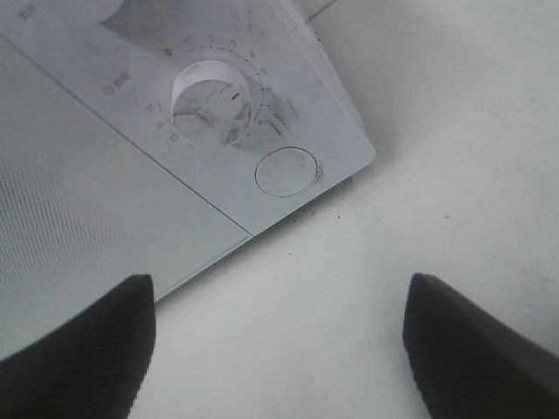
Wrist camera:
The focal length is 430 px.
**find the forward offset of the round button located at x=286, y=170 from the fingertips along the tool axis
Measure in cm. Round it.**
13

